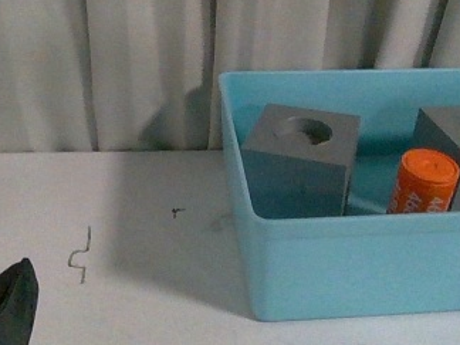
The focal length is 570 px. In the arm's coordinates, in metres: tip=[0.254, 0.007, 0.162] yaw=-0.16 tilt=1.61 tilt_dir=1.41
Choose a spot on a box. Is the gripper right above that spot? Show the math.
Box: at (432, 261)
Spot straight below the gripper: below the image
Error right in the image ≈ 0.156 m
Error up in the image ≈ 0.230 m
Image right, in the arm's axes = (cos(yaw), sin(yaw)) = (cos(-0.16), sin(-0.16)) = (0.987, -0.159)
Image up, in the arm's axes = (-sin(yaw), cos(yaw)) = (0.159, 0.987)
Move = error right · image right + error up · image up = 0.156 · (0.987, -0.159) + 0.230 · (0.159, 0.987) = (0.191, 0.202) m
Target = tip + move = (0.254, 0.007) + (0.191, 0.202) = (0.445, 0.209) m
Length of the move = √(0.191² + 0.202²) = 0.278 m
Lined up (within 0.02 m)? 0.278 ≥ 0.02, so no
